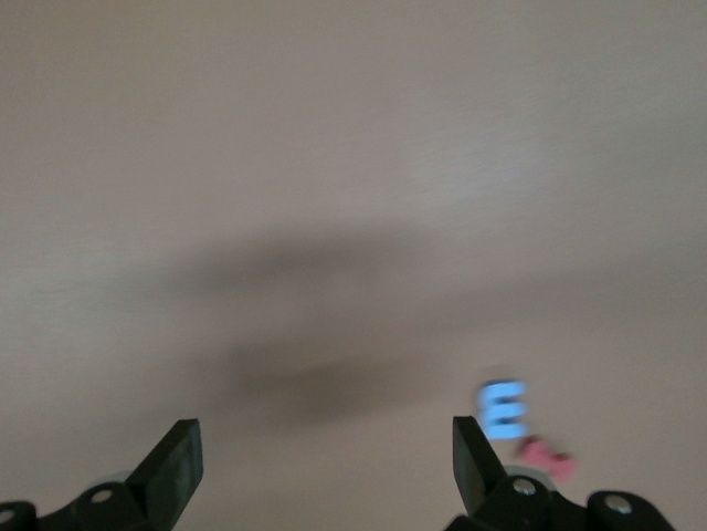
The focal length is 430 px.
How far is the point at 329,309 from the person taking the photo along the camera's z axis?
0.273m

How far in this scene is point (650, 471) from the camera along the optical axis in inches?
10.83

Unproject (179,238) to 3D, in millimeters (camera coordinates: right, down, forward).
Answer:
(-113, -18, 272)

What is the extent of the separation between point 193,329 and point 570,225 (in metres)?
0.247

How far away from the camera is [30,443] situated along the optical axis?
0.959ft

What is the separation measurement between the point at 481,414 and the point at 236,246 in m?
0.190

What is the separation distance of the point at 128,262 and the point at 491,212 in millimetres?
233

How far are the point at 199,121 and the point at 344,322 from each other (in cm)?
15.5

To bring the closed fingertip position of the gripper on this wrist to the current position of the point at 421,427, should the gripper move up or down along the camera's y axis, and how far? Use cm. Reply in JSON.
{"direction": "down", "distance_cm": 4.5}

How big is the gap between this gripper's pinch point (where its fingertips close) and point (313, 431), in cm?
12.9

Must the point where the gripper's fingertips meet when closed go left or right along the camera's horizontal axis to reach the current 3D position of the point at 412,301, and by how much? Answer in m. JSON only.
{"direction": "right", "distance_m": 0.046}

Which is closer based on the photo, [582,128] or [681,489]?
[582,128]

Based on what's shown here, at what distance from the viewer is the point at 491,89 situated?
0.833 feet

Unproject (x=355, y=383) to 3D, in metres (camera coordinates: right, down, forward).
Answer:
(-0.001, 0.075, 0.278)

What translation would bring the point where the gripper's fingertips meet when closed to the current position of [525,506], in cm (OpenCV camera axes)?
(4.9, -0.5, -6.7)

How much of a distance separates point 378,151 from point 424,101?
4.0 cm

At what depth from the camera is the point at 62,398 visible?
0.944 ft

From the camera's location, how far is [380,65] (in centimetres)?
25.6

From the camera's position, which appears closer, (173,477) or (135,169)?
(173,477)

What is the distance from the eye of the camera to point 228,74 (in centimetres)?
26.0

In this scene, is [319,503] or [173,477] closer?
[173,477]

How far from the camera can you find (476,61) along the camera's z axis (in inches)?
9.95

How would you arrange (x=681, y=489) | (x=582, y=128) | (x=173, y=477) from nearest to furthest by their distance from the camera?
(x=173, y=477) → (x=582, y=128) → (x=681, y=489)

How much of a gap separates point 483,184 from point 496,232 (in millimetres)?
31

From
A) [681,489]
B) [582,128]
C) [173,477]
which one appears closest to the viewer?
[173,477]

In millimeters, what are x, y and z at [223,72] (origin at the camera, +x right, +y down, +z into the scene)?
(-81, -119, 260)

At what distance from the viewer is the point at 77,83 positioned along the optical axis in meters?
0.265
